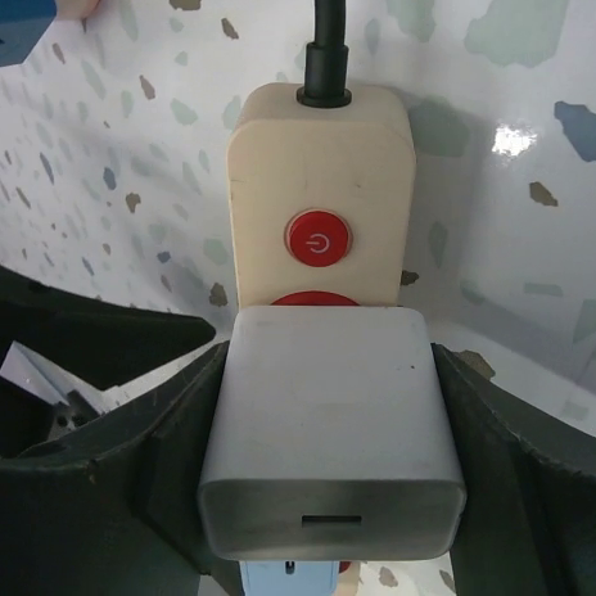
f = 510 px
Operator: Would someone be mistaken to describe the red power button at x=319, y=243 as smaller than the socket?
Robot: No.
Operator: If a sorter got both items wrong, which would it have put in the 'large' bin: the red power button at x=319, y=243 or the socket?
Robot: The red power button.
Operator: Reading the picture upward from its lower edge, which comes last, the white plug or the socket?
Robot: The socket.
